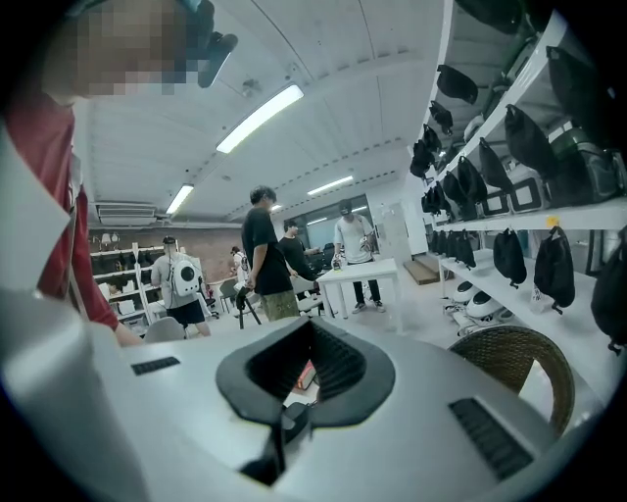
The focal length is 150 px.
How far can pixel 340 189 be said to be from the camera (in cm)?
461.6

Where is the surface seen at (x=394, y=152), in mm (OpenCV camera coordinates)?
(1876, -2138, 2824)

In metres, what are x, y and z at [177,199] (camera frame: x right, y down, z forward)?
(-2.493, -0.847, 2.105)

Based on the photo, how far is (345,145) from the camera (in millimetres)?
2523

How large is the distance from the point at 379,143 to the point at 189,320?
4555mm

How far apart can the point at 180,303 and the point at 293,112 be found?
9.630 feet

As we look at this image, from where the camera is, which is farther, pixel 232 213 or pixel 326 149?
pixel 232 213

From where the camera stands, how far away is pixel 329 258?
4607 mm

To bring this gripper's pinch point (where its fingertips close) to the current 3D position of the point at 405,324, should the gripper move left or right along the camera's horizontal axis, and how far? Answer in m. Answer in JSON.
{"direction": "right", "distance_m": 1.082}

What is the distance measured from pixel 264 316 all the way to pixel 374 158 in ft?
13.510

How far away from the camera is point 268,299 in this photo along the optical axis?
1148 mm

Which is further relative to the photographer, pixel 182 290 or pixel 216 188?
pixel 216 188

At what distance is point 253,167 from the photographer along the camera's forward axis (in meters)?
2.595

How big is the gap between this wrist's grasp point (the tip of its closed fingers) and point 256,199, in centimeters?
129.4

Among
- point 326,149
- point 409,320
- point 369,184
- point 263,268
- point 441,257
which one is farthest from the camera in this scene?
point 369,184

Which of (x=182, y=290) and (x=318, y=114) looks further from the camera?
(x=318, y=114)

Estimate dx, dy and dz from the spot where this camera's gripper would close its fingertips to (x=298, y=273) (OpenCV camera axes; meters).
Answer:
(-0.208, 0.360, 2.066)

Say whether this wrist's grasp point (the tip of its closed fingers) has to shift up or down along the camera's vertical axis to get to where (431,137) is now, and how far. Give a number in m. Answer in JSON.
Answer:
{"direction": "up", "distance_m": 0.849}

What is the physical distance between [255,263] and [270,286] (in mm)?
220

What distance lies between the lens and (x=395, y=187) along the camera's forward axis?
4077 millimetres

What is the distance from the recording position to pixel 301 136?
209.2cm

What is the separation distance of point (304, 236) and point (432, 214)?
4.410 metres

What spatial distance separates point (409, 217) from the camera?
3.832 meters

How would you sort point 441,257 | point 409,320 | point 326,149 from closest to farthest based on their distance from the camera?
point 441,257
point 409,320
point 326,149

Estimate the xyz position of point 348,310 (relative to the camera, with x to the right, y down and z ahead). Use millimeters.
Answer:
(564, 1032, 2204)

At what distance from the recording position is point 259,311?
2946 mm

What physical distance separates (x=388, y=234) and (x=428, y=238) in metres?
1.204
